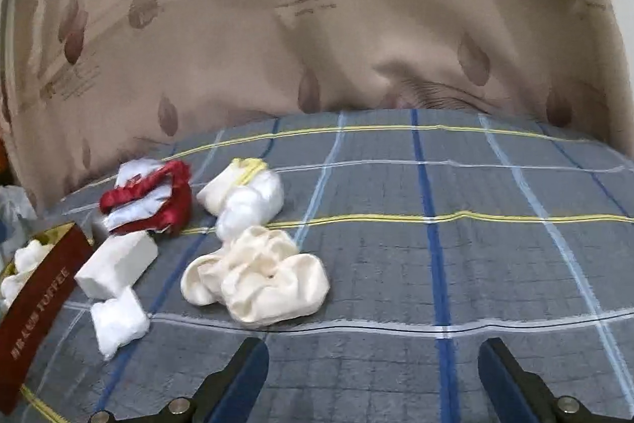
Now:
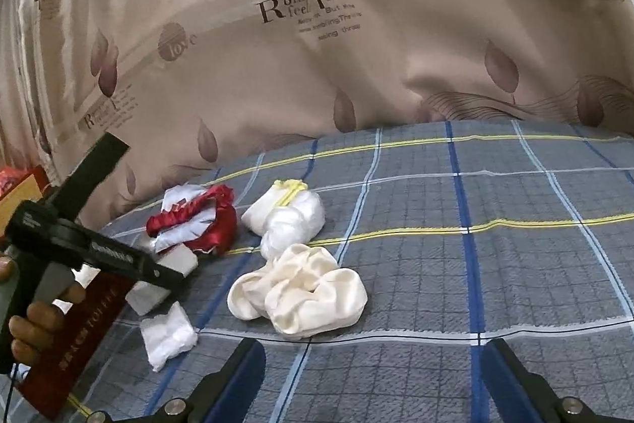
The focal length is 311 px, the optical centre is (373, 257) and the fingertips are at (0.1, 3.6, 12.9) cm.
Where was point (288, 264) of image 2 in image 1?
[246, 247]
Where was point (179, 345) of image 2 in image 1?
[131, 332]
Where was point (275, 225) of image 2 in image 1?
[233, 205]
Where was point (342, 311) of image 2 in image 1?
[303, 299]
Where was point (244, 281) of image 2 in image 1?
[199, 264]
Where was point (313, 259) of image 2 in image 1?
[272, 242]
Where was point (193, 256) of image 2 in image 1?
[148, 237]
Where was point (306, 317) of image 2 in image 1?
[265, 305]
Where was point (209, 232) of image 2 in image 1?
[164, 210]
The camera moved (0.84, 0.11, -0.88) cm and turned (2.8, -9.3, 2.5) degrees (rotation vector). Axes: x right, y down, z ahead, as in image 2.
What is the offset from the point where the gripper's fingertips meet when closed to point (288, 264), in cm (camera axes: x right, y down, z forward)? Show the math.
Same point in image 1: (246, 247)
Lens distortion: too large to triangulate
Depth by eye ≈ 20.1 cm
Right of the camera = (x - centre x) × depth / focal length = (288 - 373) × 20.1 / 311 = -5.5 cm
Down from the camera = (y - centre y) × depth / focal length = (264 - 257) × 20.1 / 311 = 0.5 cm
Offset = (right, down, depth) - fingertips = (-5.5, 0.5, 20.1) - (0.1, 3.6, 12.9) = (-5.6, -3.1, 7.2) cm
Would closing now pinch that exact spot? no
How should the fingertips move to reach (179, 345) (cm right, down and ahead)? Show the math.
Same point in image 1: (131, 332)
Lens distortion: too large to triangulate
Depth by eye ≈ 19.3 cm
Right of the camera ≈ -14.5 cm
Down from the camera ≈ 6.6 cm
Offset = (right, down, depth) - fingertips = (-14.5, 6.6, 19.3) - (0.1, 3.6, 12.9) = (-14.6, 3.0, 6.4) cm
Would closing now pinch that exact spot? no
